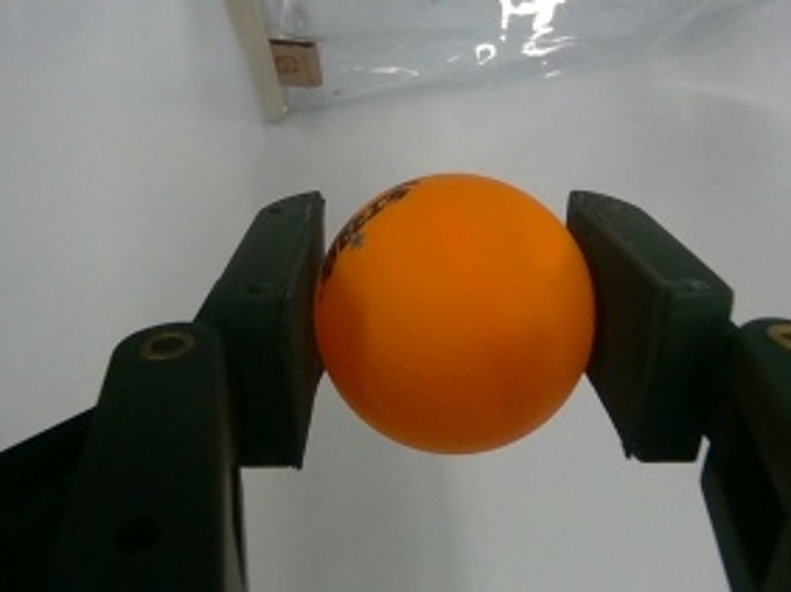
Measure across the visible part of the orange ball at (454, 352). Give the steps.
Actual span: about 4.4 cm
Edge pixels: (454, 175), (454, 453)
Span in pixels = 453 - 175 = 278 px
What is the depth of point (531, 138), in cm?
27.0
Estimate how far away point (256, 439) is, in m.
0.082
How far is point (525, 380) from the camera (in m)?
0.087
